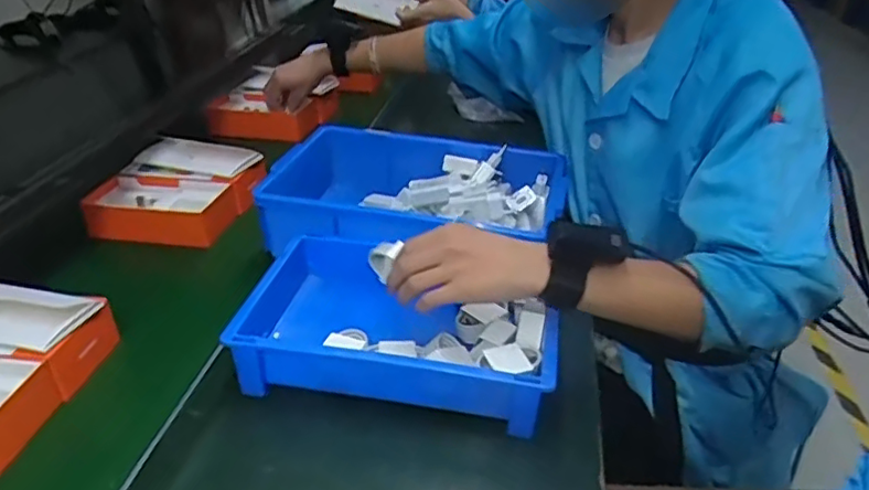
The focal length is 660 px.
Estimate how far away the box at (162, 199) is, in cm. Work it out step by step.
Opposite edges: (90, 192), (250, 207)
Real size ≈ 23.5 cm
Size in the image = √((250 − 90)² + (207 − 192)²) = 161 px
Depth = focal length × real size ÷ size in the image = 660 × 23.5 ÷ 161 = 96.3 cm
